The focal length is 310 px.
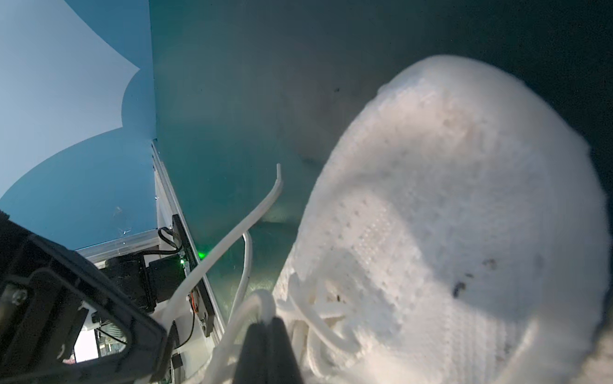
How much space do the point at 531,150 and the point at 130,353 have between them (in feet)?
0.453

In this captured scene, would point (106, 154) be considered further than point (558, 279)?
Yes

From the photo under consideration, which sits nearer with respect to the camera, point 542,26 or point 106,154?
point 542,26

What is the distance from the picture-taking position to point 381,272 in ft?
0.364

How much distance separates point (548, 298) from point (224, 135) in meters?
0.254

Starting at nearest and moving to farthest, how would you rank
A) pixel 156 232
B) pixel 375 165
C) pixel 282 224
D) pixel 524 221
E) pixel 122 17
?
pixel 524 221
pixel 375 165
pixel 282 224
pixel 122 17
pixel 156 232

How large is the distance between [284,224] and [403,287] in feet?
0.424

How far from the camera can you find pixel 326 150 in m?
0.170

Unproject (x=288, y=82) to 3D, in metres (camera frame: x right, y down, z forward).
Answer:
(-0.012, -0.063, 0.185)

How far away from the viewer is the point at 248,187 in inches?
10.50

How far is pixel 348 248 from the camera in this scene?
117mm

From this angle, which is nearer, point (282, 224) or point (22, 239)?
point (22, 239)

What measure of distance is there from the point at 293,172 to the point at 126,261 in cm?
38.0

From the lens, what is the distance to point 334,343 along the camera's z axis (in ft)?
0.391

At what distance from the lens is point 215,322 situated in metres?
0.460

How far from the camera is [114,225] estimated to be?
0.768m

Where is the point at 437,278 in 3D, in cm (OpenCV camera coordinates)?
(3.5, 2.2, 9.7)

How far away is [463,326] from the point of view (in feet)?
0.311

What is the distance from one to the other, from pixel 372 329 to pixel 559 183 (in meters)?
0.069

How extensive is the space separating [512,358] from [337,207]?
0.058 meters

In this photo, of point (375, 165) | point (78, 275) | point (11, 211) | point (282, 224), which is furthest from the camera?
point (11, 211)

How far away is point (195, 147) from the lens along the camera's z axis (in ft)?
1.246

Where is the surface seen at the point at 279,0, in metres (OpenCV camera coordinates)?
(-0.016, -0.106, 0.175)
